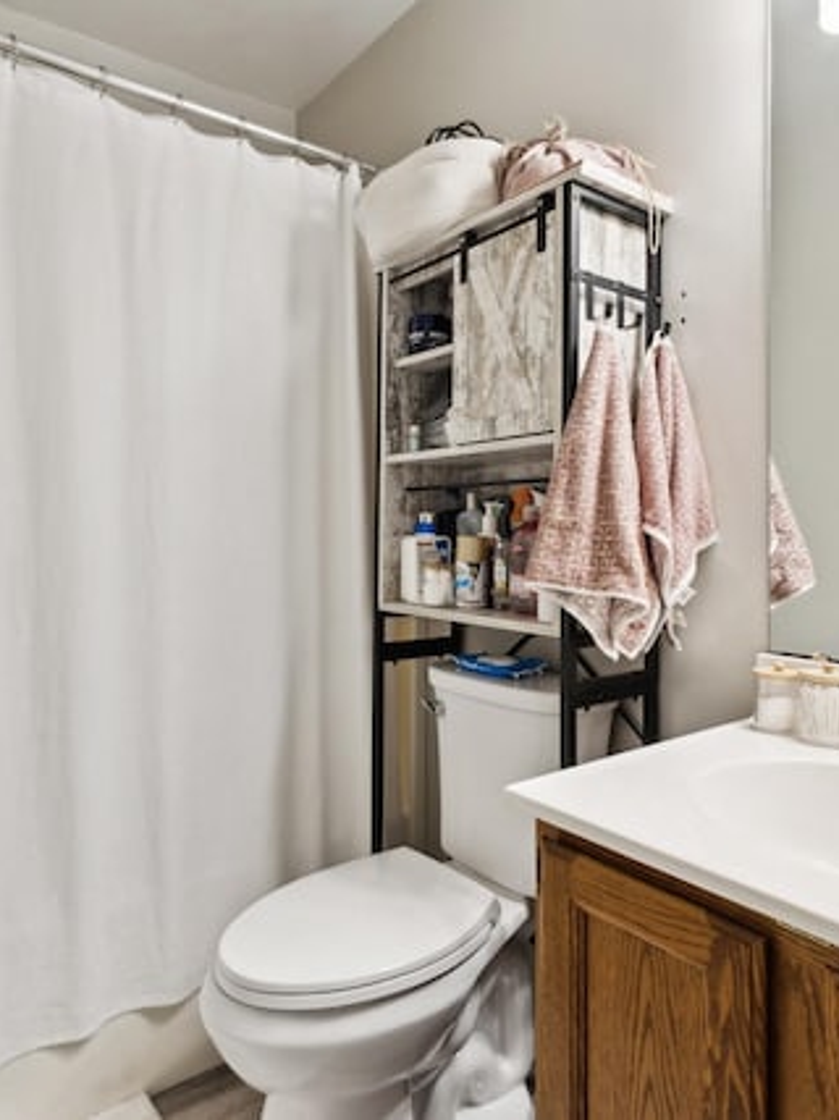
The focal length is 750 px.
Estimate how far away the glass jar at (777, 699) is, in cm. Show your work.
Edge pixels: (776, 664), (773, 733)
True size ≈ 10.1 cm
Size in pixels = √((776 - 773)² + (733 - 664)²) = 69 px
Distance = focal length × true size / size in pixels = 750 × 10.1 / 69 = 109.8 cm
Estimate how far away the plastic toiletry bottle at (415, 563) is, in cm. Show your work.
Edge pixels: (423, 512), (407, 603)
True size ≈ 19.3 cm
Size in pixels = √((423 - 407)² + (603 - 512)²) = 92 px
Distance = focal length × true size / size in pixels = 750 × 19.3 / 92 = 157.3 cm
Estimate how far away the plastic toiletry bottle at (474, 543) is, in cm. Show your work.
Edge pixels: (474, 492), (474, 608)
True size ≈ 22.2 cm
Size in pixels = 608 - 492 = 116 px
Distance = focal length × true size / size in pixels = 750 × 22.2 / 116 = 143.5 cm
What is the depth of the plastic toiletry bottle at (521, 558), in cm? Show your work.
Edge pixels: (528, 504), (525, 613)
True size ≈ 20.1 cm
Size in pixels = √((528 - 525)² + (613 - 504)²) = 109 px
Distance = focal length × true size / size in pixels = 750 × 20.1 / 109 = 138.3 cm
